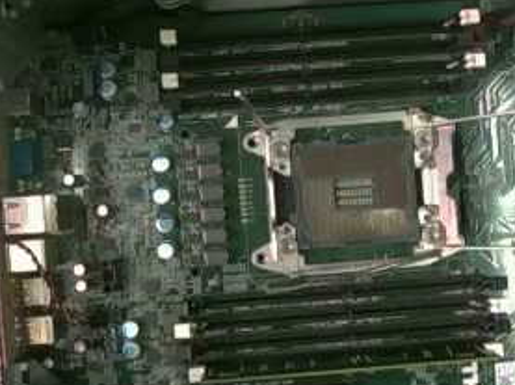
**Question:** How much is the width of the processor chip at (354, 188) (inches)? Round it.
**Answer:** 2 in

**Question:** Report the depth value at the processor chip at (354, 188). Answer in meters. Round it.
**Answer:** 0.35 m

